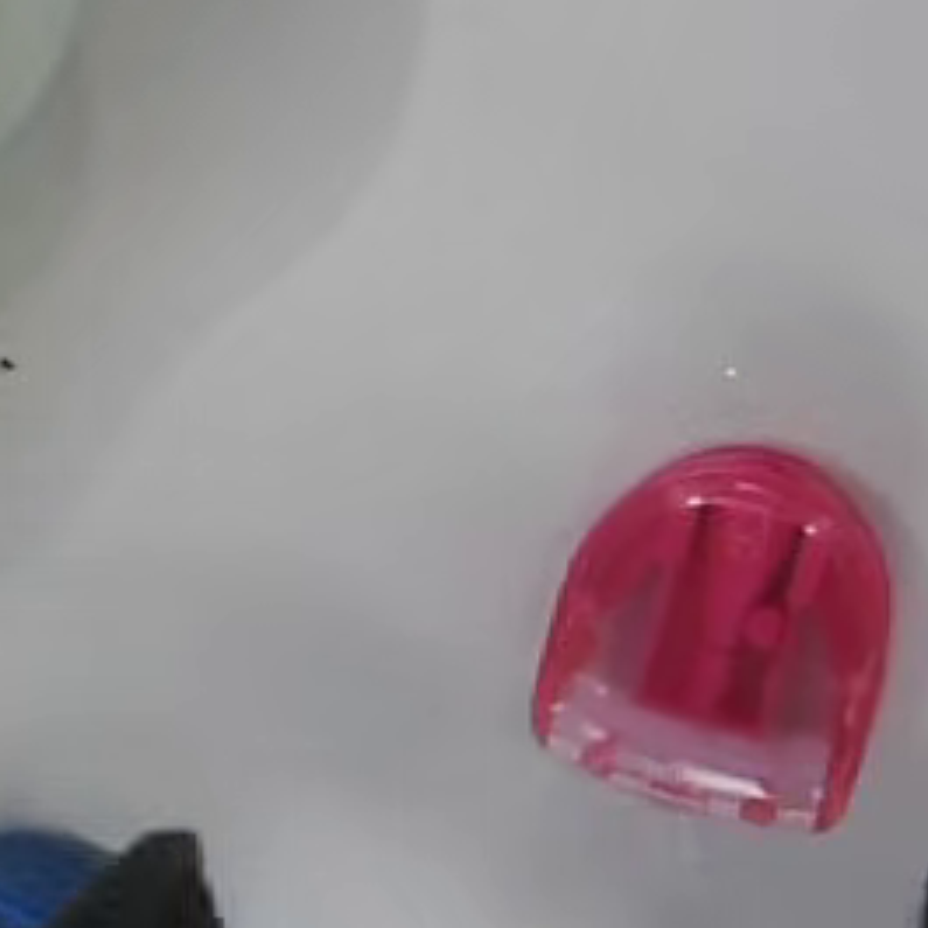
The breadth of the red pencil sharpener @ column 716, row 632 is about 4 cm.
